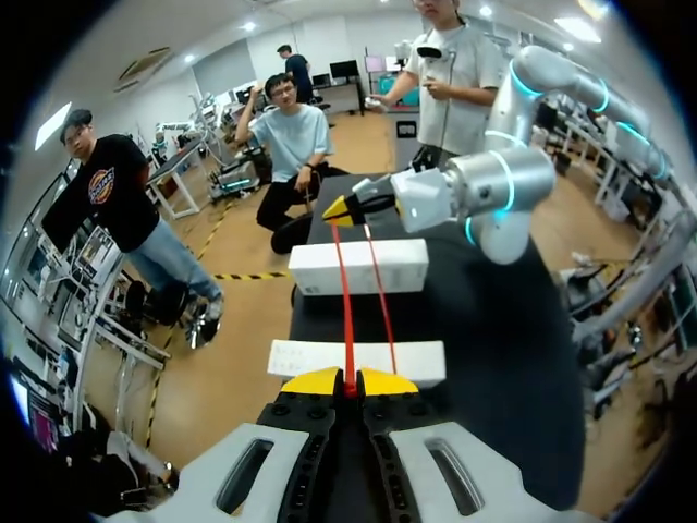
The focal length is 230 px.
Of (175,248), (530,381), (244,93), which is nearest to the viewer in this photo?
(530,381)

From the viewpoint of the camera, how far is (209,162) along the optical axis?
138.57 inches

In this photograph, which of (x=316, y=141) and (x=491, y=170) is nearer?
(x=491, y=170)

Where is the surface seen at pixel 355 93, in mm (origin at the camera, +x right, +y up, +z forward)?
(38, 3424, 3523)

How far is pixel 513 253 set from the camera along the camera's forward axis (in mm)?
345

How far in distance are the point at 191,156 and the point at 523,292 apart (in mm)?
5720

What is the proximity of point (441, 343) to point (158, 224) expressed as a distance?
1.354 meters

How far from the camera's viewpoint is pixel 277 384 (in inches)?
44.65

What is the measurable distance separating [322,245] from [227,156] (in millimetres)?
2727

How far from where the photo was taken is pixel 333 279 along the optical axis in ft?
1.584

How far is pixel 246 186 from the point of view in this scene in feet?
7.694

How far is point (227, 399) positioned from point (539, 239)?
2589mm

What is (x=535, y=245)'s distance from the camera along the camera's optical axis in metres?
0.532

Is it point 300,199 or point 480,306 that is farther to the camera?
point 300,199

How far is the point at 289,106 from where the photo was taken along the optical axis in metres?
1.059

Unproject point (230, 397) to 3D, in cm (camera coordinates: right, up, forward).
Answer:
(-74.5, -77.1, 109.5)

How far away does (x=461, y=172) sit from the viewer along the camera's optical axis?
0.270 m
